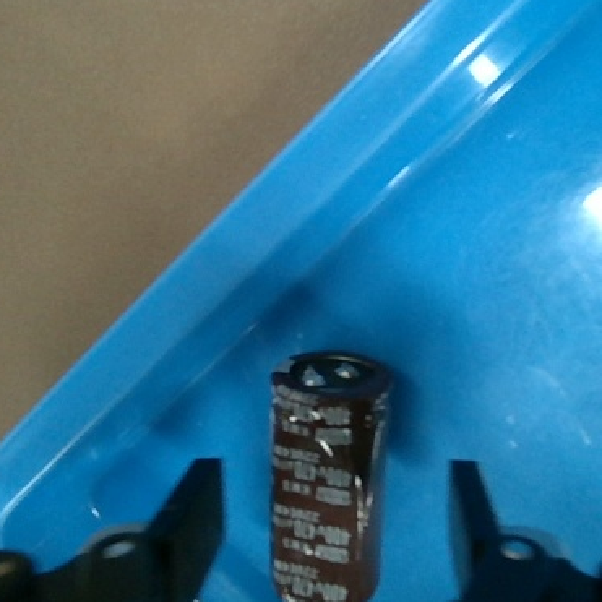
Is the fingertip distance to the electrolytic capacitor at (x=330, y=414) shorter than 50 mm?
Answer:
Yes.
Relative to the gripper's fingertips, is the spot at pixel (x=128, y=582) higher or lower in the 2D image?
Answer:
Lower.
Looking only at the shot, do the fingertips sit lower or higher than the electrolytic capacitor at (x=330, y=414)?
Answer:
Lower.
